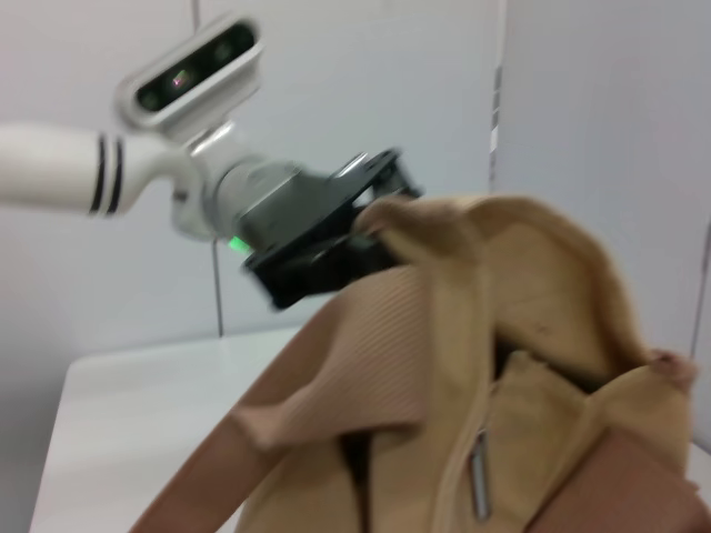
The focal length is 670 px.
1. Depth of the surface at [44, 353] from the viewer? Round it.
Maybe 84cm.
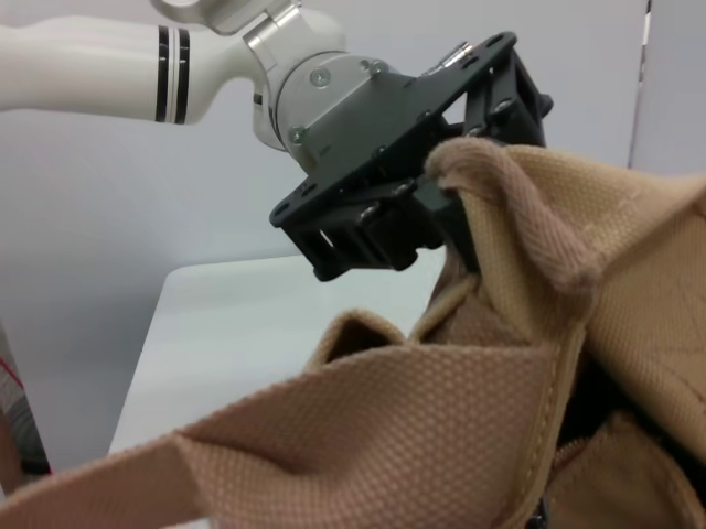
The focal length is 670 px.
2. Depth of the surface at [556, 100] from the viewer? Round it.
Maybe 82cm.
